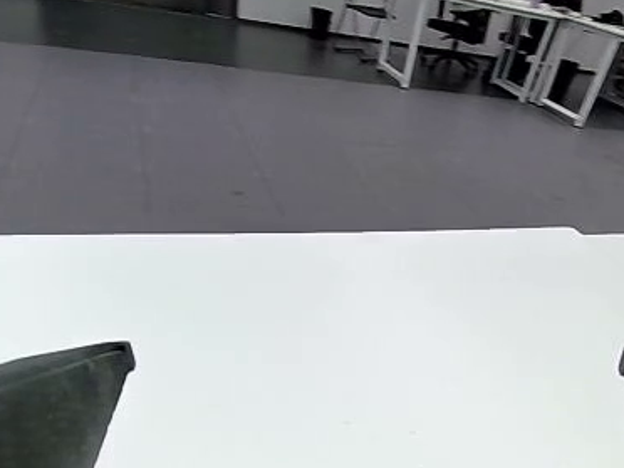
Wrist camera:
point (x=292, y=411) depth estimate - 29 centimetres
point (x=292, y=411)–point (x=483, y=443) distance - 12 centimetres
further back: point (x=203, y=433) or point (x=44, y=361) - point (x=203, y=433)
camera-to-point (x=239, y=371) distance - 31 centimetres
depth of point (x=52, y=463) - 8 centimetres
depth to point (x=307, y=443) - 27 centimetres
straight-line distance point (x=52, y=463) to point (x=203, y=433) - 20 centimetres
